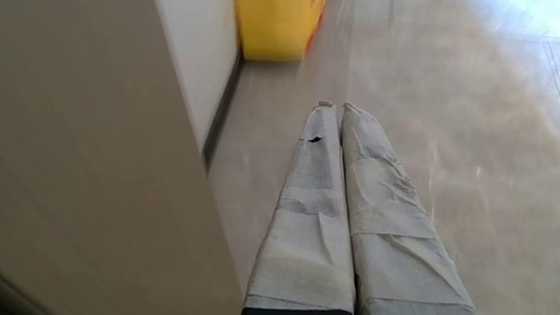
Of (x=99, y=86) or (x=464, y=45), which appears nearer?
(x=99, y=86)

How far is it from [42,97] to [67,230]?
6.8 cm

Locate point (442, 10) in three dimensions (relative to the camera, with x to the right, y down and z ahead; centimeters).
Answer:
(47.1, -42.6, 126.6)

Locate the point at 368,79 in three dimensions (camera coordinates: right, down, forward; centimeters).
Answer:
(21.7, -19.3, 109.7)

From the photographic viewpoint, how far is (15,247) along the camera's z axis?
7.51 inches

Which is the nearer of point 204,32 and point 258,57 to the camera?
point 204,32

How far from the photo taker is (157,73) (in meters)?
0.297

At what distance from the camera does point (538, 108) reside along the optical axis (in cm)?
101.7

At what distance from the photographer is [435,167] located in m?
0.927

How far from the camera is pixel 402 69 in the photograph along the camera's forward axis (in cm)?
111.8

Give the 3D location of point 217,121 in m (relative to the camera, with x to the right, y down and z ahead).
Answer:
(-0.137, -0.079, 0.988)

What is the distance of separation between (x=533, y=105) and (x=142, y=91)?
101.0 cm

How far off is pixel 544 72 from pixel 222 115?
2.640ft

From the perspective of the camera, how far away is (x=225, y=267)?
21.48 inches

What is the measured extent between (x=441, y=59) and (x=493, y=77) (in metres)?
0.136

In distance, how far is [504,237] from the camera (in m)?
0.823

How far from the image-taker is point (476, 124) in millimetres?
995

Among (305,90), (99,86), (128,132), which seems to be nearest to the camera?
(99,86)

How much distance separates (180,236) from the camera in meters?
0.377

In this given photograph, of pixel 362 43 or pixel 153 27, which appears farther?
pixel 362 43

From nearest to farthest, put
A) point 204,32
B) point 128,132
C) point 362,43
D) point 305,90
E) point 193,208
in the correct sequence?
point 128,132 < point 193,208 < point 204,32 < point 305,90 < point 362,43

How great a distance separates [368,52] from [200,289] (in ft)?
2.865

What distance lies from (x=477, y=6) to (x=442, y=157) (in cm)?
60.1
